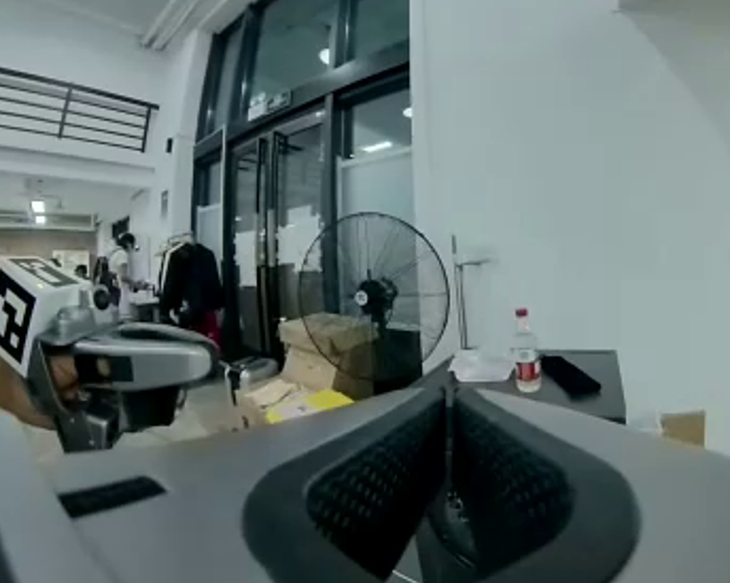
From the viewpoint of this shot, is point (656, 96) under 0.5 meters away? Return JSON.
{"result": false}
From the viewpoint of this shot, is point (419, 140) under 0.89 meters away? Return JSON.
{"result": false}
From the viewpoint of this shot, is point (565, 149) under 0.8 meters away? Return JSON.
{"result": false}
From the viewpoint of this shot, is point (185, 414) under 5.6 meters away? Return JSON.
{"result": true}
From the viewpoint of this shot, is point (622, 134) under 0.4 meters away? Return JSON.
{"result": false}
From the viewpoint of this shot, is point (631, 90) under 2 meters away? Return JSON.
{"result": true}
